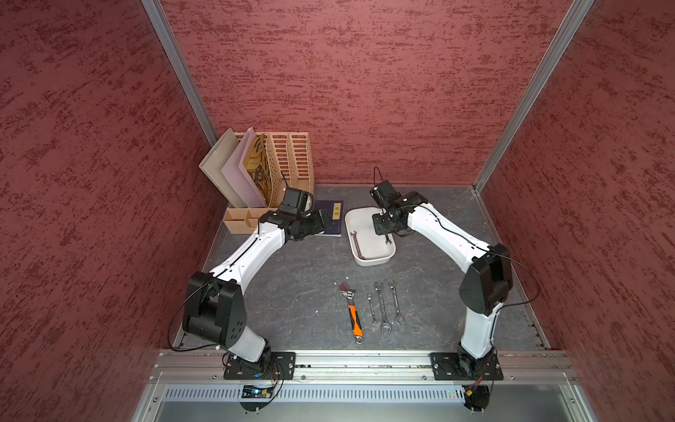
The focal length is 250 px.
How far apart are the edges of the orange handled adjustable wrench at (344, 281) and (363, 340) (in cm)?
20.1
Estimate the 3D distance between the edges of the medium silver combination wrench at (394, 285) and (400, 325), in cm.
13.5
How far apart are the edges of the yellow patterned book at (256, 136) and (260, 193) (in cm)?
22.6
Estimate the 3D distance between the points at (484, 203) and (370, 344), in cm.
86.9
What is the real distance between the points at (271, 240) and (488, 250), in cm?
45.1
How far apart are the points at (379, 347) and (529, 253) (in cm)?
64.3
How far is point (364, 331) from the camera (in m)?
0.820
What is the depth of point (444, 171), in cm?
120.5
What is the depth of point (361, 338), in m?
0.801
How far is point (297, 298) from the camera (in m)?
0.888
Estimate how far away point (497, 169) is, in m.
1.135
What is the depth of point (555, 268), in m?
0.817
